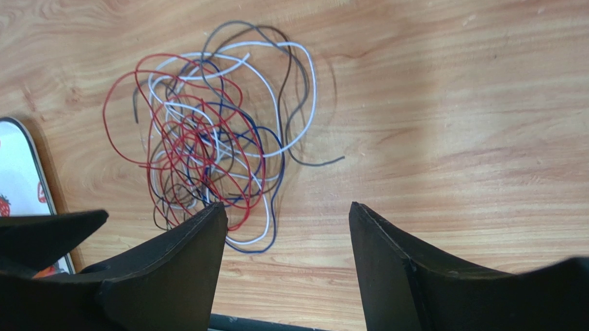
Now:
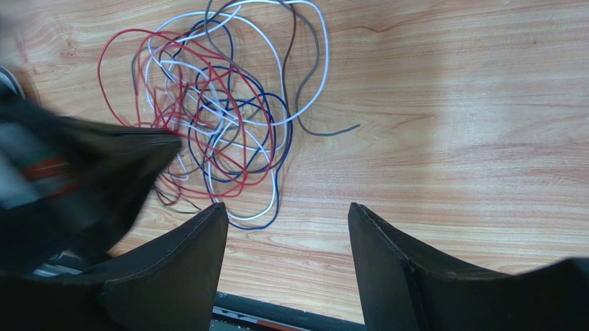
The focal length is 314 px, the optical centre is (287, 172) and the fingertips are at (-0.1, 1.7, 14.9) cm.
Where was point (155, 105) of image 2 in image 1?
[156, 141]
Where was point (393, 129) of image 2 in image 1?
[378, 145]
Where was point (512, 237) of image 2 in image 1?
[502, 237]
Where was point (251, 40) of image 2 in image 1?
[240, 75]
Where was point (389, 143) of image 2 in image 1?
[375, 158]
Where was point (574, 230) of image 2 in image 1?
[558, 226]
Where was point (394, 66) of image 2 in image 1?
[373, 87]
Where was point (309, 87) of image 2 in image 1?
[299, 113]
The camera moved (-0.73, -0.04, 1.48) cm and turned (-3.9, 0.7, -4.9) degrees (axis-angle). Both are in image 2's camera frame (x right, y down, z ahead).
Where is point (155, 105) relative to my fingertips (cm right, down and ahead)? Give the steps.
Match in image 1: (156, 141)
Lens distortion: small
With the camera's turn undone = (156, 141) rotated by (3.9, -0.7, 4.9) degrees = (154, 108)
Disparity in y = 108 - 105 = 3 px, too small to triangulate
Depth by eye ~ 31.7 cm
Right of the camera ~ -13.5 cm
Down from the camera ~ -6.8 cm
From the fingertips = (right, down, depth) - fingertips = (-13.5, -6.8, 31.7) - (-0.1, 1.7, 14.9) = (-13.4, -8.5, 16.8) cm
Between the fingers? no
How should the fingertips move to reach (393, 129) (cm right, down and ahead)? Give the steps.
Match in image 1: (378, 145)
Lens distortion: small
With the camera's turn undone = (378, 145) rotated by (3.9, -0.7, 4.9) degrees = (377, 131)
Disparity in x = 377 - 393 = -16 px
Pixels from centre = 377 - 287 = 90 px
Depth = (focal length * move right - pixels from centre * move ahead) / disparity = (314 * (-0.73) - 90 * 1.48) / (-16) = (-229.22 - 133.2) / (-16) = -362.42 / (-16) = 22.7 cm
Right of the camera = (x - centre x) * depth / focal length = (393 - 287) * 22.7 / 314 = 7.7 cm
Down from the camera = (y - centre y) * depth / focal length = (129 - 172) * 22.7 / 314 = -3.1 cm
From the fingertips = (right, down, depth) - fingertips = (7.7, -3.1, 22.7) - (-0.1, 1.7, 14.9) = (7.8, -4.8, 7.8) cm
Between the fingers? no
